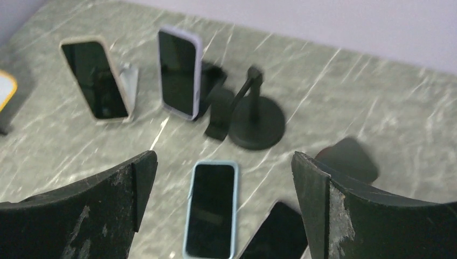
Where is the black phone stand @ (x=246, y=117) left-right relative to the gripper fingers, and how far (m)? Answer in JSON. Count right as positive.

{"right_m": 0.030}

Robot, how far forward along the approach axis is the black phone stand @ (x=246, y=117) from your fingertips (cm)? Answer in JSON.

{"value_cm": 20.6}

